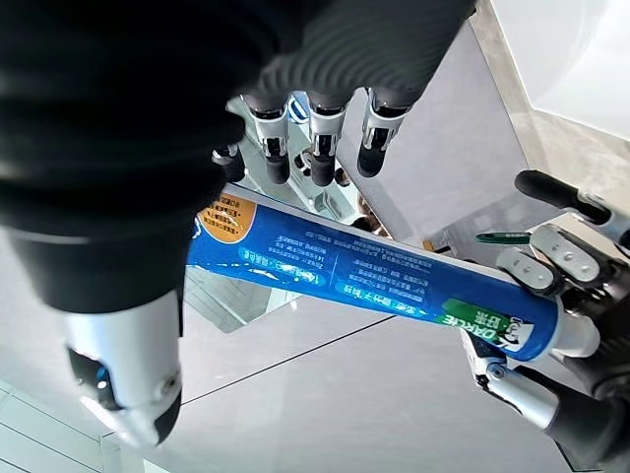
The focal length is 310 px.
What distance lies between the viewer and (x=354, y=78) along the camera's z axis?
90mm

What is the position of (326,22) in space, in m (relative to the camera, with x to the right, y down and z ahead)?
(0.005, -0.047, 0.065)

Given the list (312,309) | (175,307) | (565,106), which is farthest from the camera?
(312,309)

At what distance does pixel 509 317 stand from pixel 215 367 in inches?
37.18

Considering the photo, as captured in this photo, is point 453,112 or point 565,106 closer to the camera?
point 565,106

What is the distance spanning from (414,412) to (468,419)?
17.5 cm

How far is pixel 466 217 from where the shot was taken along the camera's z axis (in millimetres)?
692

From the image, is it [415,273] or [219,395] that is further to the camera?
[219,395]

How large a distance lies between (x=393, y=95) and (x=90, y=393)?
0.459 ft

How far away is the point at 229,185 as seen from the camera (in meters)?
0.153

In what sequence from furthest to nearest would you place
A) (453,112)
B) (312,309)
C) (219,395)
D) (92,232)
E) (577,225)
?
(219,395) > (312,309) > (453,112) > (577,225) > (92,232)

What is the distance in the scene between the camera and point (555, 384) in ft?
0.504

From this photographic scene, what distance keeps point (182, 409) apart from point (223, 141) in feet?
4.154

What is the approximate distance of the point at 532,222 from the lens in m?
0.674

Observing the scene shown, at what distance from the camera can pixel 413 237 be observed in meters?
0.749

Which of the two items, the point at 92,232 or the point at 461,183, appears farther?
the point at 461,183

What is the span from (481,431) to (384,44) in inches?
51.64

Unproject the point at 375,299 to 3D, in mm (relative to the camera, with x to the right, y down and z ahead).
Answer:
(38, 25, 159)

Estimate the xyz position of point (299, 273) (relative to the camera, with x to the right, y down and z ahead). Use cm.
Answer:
(-0.1, 1.2, 15.5)

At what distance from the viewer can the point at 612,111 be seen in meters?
0.316

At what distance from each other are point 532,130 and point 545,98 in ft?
0.269

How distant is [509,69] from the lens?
0.466 meters

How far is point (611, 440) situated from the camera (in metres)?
0.136
